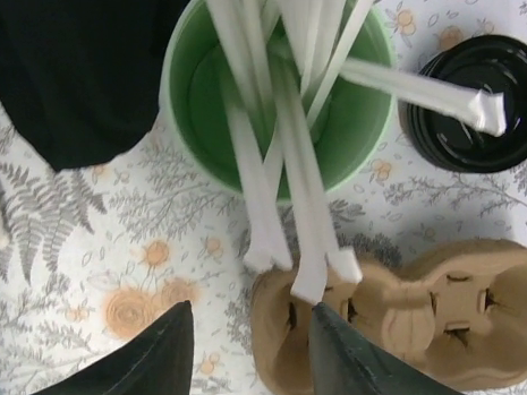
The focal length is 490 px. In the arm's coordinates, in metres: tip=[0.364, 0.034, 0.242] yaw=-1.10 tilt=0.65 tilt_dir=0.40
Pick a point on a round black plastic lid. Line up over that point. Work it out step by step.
Round black plastic lid: at (493, 65)
Going straight down, the gripper lands at: (236, 207)
Gap right in the picture ~ 0.176 m
Gap up in the picture ~ 0.102 m
Picture right, in the arm's axes = (cos(yaw), sin(yaw)) = (cos(-1.10), sin(-1.10)) = (0.454, -0.891)
Picture up, in the arm's axes = (-sin(yaw), cos(yaw)) = (0.891, 0.454)
Move = gap right * picture right + gap up * picture up = 0.176 * (0.454, -0.891) + 0.102 * (0.891, 0.454) = (0.171, -0.111) m
Goal = tip + move = (0.364, 0.034) + (0.171, -0.111) = (0.535, -0.077) m
Length of the move = sqrt(0.171**2 + (-0.111)**2) = 0.204 m
Lined up before moving (within 0.02 m)? 0.204 >= 0.02, so no
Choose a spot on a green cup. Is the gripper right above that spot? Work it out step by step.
Green cup: at (359, 110)
Going straight down, the gripper lands at: (236, 207)
Gap right in the picture ~ 0.062 m
Gap up in the picture ~ 0.067 m
Picture right, in the arm's axes = (cos(yaw), sin(yaw)) = (cos(-1.10), sin(-1.10)) = (0.454, -0.891)
Picture up, in the arm's axes = (-sin(yaw), cos(yaw)) = (0.891, 0.454)
Move = gap right * picture right + gap up * picture up = 0.062 * (0.454, -0.891) + 0.067 * (0.891, 0.454) = (0.088, -0.025) m
Goal = tip + move = (0.364, 0.034) + (0.088, -0.025) = (0.452, 0.009) m
Length of the move = sqrt(0.088**2 + (-0.025)**2) = 0.091 m
Lined up (within 0.02 m)? 0.091 >= 0.02, so no
